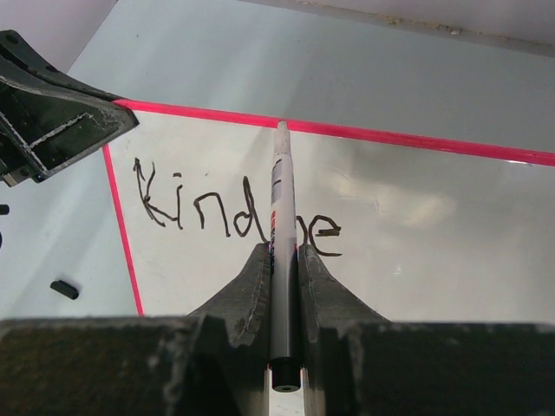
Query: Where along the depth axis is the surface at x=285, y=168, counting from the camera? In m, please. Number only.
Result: 0.170
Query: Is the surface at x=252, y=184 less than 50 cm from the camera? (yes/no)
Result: yes
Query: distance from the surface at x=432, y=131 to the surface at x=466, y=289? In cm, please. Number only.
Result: 28.2
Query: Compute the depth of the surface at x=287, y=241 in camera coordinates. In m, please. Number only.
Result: 0.138
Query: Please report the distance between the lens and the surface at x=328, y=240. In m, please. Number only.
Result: 0.239
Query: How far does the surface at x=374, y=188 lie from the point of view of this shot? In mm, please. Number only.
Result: 212
